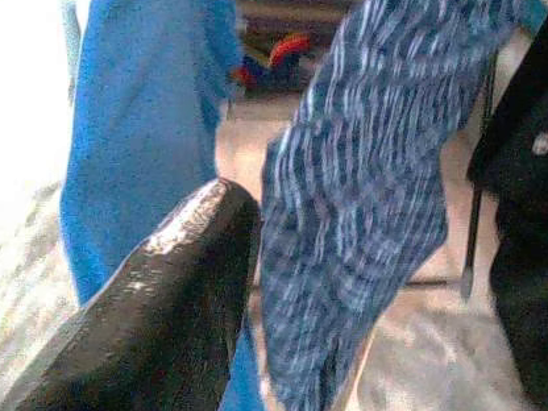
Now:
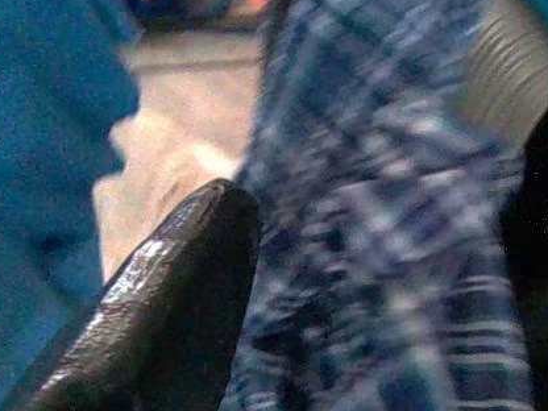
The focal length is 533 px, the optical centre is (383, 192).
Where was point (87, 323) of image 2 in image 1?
on the gripper
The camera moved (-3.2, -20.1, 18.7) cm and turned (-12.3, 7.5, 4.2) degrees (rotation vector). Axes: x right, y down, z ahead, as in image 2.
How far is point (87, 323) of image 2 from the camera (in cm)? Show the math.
Same point in image 1: it moves with the camera, so can't triangulate
Estimated depth ≈ 6.2 cm
